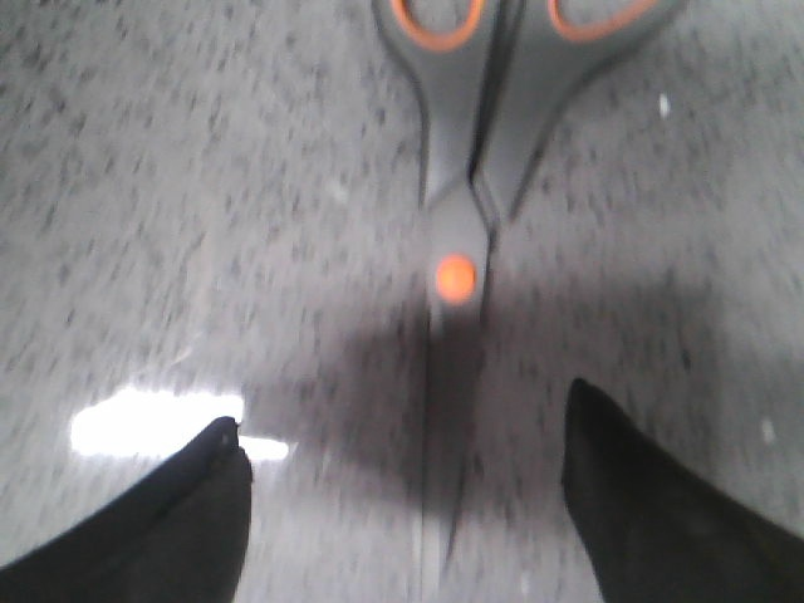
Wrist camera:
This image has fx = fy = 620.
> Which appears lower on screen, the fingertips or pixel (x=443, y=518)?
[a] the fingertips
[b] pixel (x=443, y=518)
[b]
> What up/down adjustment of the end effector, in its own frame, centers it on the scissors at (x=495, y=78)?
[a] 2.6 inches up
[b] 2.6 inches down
[a]
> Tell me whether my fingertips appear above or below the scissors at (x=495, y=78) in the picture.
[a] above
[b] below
[b]
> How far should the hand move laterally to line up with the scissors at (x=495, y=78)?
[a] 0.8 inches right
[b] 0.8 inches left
[a]
